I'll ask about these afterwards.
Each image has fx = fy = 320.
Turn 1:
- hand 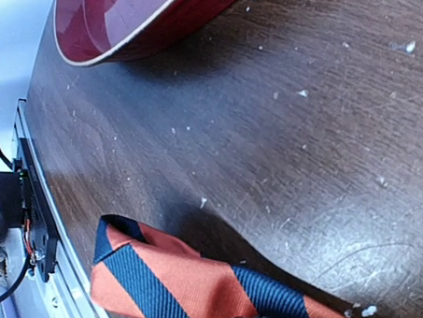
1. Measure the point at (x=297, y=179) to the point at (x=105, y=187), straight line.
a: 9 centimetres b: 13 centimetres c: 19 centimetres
b
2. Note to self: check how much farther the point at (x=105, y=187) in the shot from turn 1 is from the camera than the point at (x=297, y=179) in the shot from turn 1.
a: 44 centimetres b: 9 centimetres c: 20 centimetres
b
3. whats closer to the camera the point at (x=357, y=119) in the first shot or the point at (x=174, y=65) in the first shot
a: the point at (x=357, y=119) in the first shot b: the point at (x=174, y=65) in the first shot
a
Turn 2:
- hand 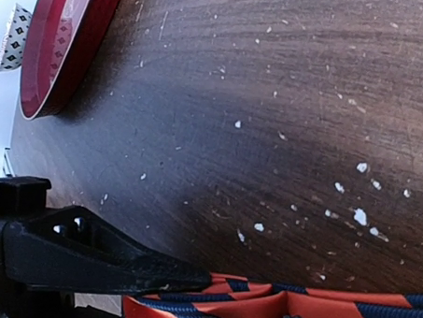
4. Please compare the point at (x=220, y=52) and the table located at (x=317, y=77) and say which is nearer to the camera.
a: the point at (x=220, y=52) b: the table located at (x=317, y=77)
b
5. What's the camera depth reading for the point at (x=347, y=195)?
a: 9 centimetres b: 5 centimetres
a
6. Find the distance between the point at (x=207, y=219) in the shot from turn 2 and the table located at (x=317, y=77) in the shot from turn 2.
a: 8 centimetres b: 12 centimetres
a
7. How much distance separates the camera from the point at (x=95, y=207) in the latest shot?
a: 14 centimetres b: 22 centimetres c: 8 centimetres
b
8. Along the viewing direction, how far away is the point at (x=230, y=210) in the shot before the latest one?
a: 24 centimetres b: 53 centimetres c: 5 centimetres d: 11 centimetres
d
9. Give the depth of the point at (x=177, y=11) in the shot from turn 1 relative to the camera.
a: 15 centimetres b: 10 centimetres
b
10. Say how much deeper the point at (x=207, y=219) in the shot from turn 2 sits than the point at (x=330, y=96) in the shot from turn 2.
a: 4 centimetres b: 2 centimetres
a
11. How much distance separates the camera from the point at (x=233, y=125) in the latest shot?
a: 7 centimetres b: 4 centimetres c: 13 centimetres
c
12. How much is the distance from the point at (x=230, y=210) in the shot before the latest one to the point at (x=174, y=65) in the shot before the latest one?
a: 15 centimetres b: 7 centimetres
b
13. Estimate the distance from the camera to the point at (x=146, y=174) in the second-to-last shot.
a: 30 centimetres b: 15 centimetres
b
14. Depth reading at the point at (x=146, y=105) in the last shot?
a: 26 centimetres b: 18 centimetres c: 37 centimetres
b
